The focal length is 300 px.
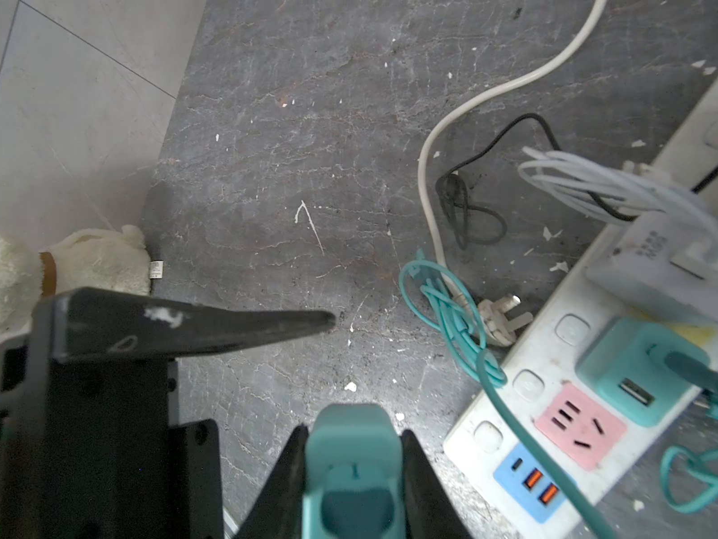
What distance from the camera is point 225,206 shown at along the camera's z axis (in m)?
0.407

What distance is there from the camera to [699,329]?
0.491 feet

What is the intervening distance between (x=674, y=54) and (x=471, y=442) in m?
0.272

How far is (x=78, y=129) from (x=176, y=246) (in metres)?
0.262

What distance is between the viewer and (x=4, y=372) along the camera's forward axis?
88 mm

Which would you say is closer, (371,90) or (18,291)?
(371,90)

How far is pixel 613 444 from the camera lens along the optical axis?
0.167 metres

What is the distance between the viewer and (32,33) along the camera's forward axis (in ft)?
1.396

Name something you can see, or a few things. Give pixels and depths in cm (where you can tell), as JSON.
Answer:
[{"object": "teal plug", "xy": [355, 471], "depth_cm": 7.3}, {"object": "pink socket", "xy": [580, 426], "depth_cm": 17.5}, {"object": "teal cable", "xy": [490, 373]}]

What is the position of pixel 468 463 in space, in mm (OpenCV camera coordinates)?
(73, 121, 202)

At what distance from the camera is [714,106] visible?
0.566 ft

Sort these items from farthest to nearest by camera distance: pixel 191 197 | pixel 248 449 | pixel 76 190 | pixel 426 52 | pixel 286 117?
pixel 76 190
pixel 191 197
pixel 286 117
pixel 248 449
pixel 426 52

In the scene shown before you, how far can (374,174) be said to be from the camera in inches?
11.71

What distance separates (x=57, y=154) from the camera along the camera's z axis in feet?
1.586

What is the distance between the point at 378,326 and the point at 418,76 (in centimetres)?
22.3

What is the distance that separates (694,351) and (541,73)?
0.203m

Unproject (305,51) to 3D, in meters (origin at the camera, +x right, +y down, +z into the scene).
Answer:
(-0.065, -0.245, 0.365)

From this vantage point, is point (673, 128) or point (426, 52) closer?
point (673, 128)
